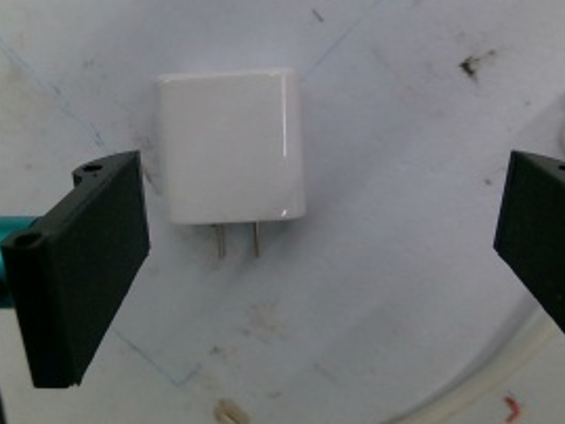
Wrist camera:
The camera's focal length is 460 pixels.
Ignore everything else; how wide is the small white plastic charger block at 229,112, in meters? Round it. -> roughly 0.05 m
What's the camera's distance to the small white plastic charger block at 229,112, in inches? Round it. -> It's about 6 in away.
